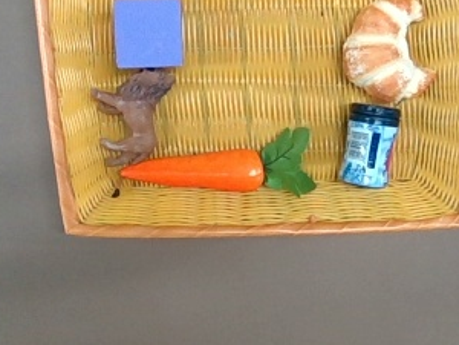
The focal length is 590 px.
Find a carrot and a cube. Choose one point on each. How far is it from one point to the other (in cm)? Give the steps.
Carrot: at (237, 170), depth: about 58.7 cm
Cube: at (146, 22), depth: about 53.5 cm
Offset in the image plane: about 15.9 cm
Depth offset = 58.7 - 53.5 = 5.2 cm
Total distance = sqrt(offset in the image plane^2 + depth offset^2) = sqrt(15.9^2 + 5.2^2) = 16.7 cm
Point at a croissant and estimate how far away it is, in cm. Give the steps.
Pixel: (380, 66)
Opposite edges: (375, 3), (396, 103)
Size in pixels = sqrt((396 - 375)^2 + (103 - 3)^2) = 102 px
Real size: about 9.7 cm
Depth = focal length * real size / size in pixels = 590 * 9.7 / 102 = 56.1 cm
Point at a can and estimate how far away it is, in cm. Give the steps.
Pixel: (372, 124)
Opposite edges: (363, 186), (375, 106)
Size in pixels = sqrt((375 - 363)^2 + (186 - 106)^2) = 81 px
Real size: about 7.9 cm
Depth = focal length * real size / size in pixels = 590 * 7.9 / 81 = 57.5 cm
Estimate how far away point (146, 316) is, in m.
0.641
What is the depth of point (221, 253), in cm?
62.9
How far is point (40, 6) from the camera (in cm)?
53.0
